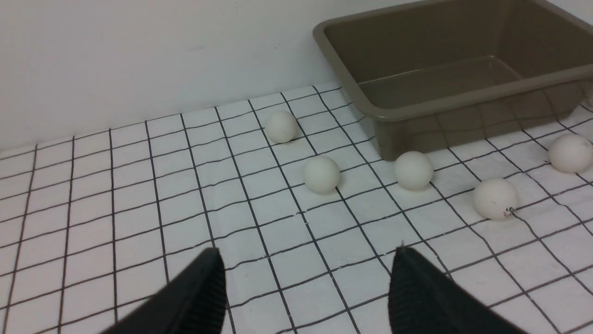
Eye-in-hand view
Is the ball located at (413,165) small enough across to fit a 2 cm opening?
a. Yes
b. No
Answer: b
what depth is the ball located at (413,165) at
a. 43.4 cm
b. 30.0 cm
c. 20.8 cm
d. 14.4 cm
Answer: a
